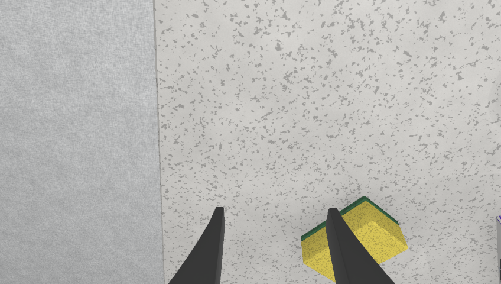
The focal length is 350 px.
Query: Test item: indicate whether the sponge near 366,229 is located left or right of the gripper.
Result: Right
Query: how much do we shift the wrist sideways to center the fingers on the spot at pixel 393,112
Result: Right 4.2 inches
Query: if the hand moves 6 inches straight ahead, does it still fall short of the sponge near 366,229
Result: No
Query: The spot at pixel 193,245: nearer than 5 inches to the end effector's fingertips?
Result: No
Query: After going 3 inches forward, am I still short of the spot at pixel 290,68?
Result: Yes
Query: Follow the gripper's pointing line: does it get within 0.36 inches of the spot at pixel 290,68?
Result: No
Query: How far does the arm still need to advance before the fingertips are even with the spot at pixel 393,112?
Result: 5.8 inches
